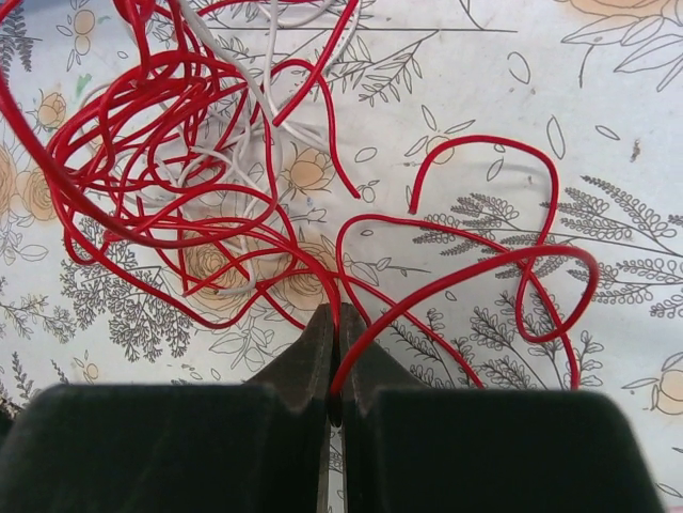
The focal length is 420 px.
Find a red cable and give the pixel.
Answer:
(443, 280)

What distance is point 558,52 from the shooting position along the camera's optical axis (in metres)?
0.125

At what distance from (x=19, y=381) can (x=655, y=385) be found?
0.924 feet

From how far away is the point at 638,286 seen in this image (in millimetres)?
122

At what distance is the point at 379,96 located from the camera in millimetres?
144

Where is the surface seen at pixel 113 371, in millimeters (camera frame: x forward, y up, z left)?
(195, -52, 107)

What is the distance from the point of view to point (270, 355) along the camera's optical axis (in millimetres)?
166

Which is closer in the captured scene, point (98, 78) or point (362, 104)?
point (362, 104)

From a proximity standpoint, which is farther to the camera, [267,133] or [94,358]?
[94,358]

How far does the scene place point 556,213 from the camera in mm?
128

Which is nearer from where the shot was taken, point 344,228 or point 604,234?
point 604,234

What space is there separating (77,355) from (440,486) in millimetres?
223

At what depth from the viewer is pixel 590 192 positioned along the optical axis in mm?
124

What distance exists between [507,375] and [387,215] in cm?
6.6

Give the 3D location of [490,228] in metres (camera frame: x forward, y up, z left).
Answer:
(0.135, 0.011, -0.048)

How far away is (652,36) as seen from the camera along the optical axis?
11.7 cm

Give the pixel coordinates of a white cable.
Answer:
(267, 103)

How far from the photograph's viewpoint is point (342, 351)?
0.103 m
